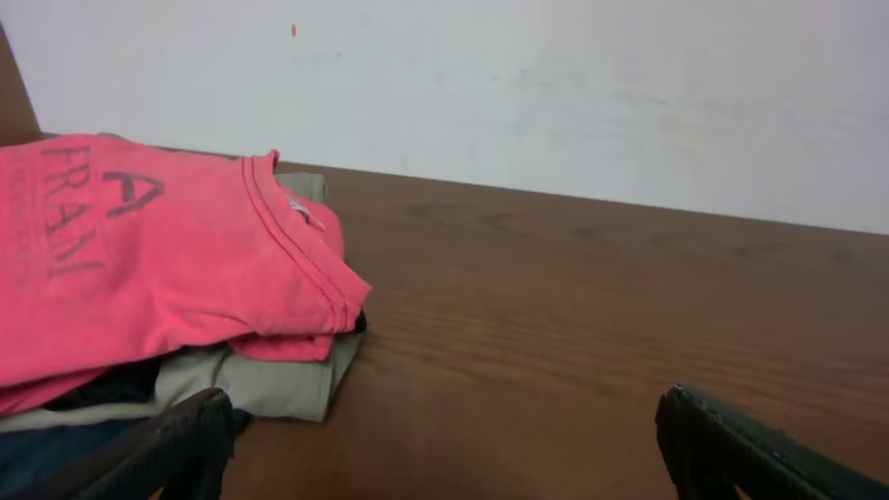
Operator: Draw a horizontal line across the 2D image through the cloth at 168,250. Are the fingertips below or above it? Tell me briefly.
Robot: The fingertips appear below the cloth at 168,250 in the 2D image.
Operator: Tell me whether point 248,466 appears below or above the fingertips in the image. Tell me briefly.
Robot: In the image, point 248,466 is below the fingertips.
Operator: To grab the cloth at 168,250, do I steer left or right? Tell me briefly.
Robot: Left for the cloth at 168,250.
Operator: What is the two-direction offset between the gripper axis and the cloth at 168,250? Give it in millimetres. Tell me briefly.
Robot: The gripper should go 148 mm left and 32 mm down.
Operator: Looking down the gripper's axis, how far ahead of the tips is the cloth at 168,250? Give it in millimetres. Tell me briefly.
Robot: Looks like 143 mm.
